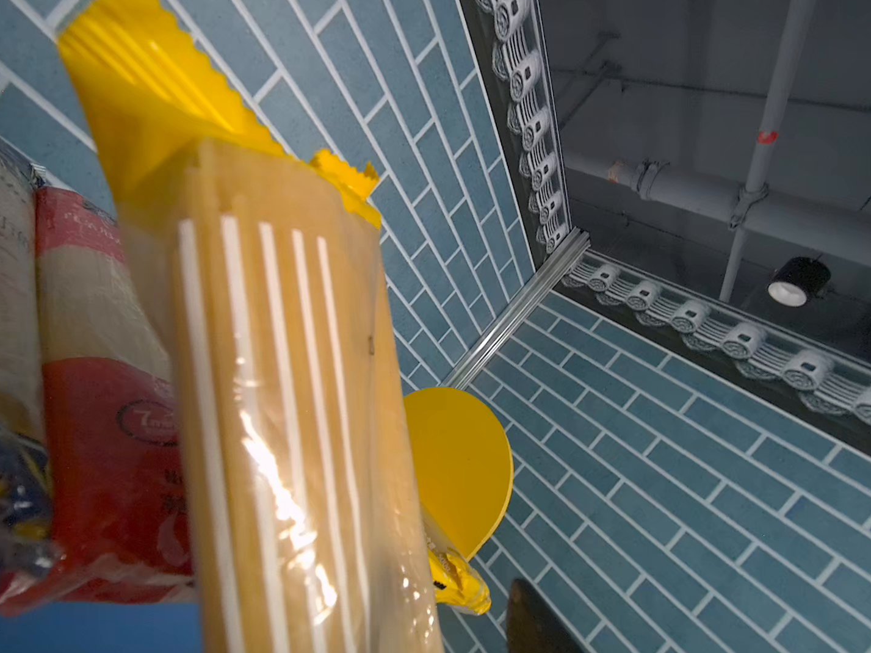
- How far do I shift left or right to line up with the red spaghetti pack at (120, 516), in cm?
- It's 6.6 cm to the left.
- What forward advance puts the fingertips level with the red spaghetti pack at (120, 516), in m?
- 0.014 m more.
